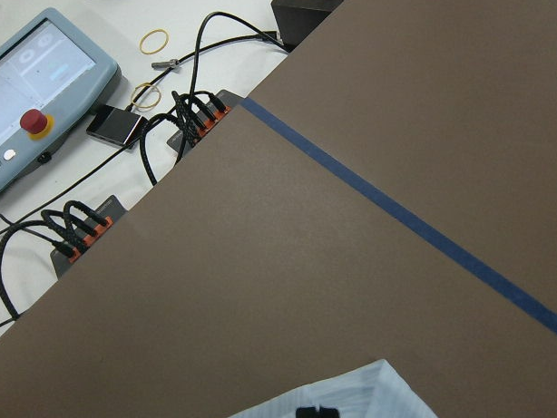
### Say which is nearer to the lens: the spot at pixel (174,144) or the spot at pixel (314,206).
the spot at pixel (314,206)

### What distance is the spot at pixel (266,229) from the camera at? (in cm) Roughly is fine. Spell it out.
thirty-one centimetres

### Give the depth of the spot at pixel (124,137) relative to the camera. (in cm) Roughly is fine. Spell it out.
fifty-one centimetres

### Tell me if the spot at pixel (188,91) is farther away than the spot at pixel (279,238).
yes

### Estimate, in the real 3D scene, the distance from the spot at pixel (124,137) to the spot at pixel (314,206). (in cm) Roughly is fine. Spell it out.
thirty centimetres

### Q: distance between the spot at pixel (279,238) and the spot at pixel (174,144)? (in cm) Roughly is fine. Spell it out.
twenty-three centimetres

